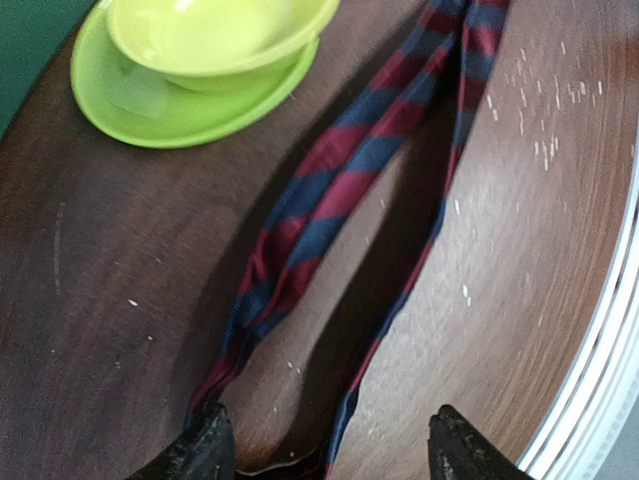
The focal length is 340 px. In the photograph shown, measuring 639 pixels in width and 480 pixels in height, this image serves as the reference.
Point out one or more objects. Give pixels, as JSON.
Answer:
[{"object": "tie", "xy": [339, 190]}]

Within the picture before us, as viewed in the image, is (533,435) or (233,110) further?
(533,435)

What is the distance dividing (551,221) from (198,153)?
23.5 centimetres

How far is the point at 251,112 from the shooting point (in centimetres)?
15.4

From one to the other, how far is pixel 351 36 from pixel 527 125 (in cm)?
13.8

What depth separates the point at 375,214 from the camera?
18.3 cm

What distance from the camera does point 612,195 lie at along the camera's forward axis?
0.215 metres

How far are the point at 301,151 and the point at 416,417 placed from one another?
17.2cm

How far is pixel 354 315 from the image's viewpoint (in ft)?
0.592

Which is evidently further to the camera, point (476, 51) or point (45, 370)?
point (476, 51)

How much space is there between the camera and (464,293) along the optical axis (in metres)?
0.190

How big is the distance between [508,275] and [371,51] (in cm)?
16.7

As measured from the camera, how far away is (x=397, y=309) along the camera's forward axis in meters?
0.182

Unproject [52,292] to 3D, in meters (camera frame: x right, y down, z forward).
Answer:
(-0.167, 0.026, 0.155)

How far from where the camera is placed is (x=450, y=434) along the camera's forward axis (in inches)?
2.88

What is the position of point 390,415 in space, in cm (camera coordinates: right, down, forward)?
(3.7, 9.9, 18.2)

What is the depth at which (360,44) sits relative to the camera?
7.29 inches

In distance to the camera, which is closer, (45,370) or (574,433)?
(45,370)
